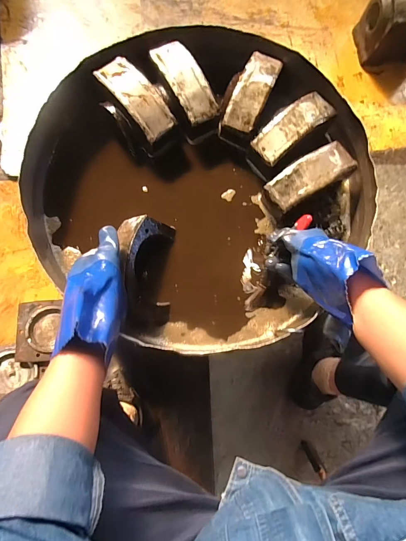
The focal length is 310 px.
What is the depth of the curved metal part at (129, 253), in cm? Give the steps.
Edges: (146, 214), (146, 326)
Physical span: about 19.3 cm
Apparent span = 326 - 214 = 112 px
Distance from the camera = focal length * physical span / apparent span = 310 * 19.3 / 112 = 53.4 cm
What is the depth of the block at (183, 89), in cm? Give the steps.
Edges: (167, 43), (209, 136)
Physical span: about 18.9 cm
Apparent span = sqrt((209 - 167)^2 + (136 - 43)^2) = 102 px
Distance from the camera = focal length * physical span / apparent span = 310 * 18.9 / 102 = 57.4 cm
